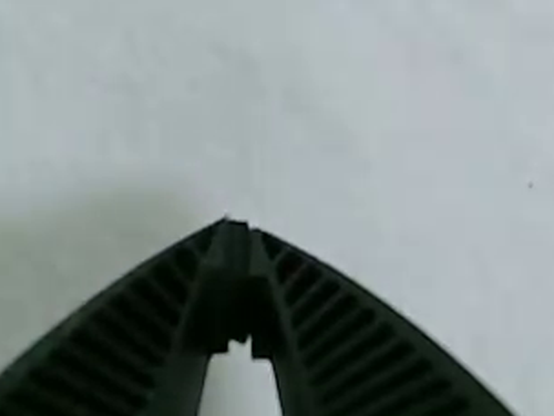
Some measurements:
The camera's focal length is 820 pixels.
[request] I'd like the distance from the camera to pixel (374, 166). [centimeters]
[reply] Around 14.1 centimeters.
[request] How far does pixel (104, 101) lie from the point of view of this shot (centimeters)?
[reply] Around 14.4 centimeters.
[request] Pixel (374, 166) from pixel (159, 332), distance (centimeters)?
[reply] Around 5.2 centimeters.
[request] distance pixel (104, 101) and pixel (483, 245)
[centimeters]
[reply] Around 7.0 centimeters.
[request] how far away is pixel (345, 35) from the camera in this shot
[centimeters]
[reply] Around 14.2 centimeters.
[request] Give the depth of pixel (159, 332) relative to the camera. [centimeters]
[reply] Around 10.7 centimeters.
